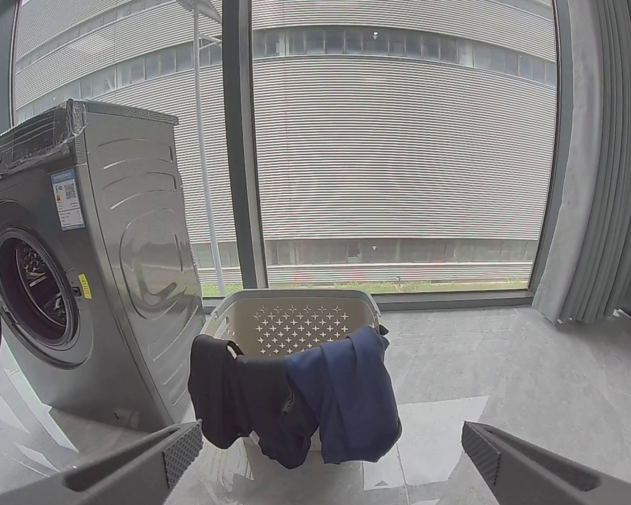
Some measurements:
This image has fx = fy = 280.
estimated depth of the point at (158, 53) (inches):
38.9
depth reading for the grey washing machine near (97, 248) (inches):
18.2
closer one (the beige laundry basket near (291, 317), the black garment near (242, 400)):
black garment
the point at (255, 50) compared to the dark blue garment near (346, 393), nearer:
dark blue garment near (346, 393)
